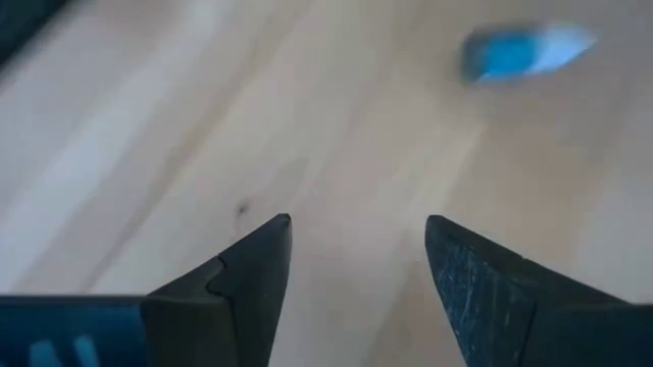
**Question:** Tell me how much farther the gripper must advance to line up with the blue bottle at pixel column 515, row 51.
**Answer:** Approx. 1.6 inches.

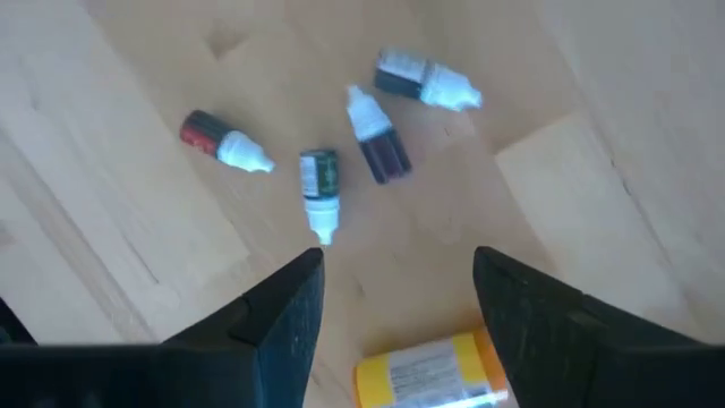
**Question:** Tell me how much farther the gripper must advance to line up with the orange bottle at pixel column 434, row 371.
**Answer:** Approx. 1.7 inches.

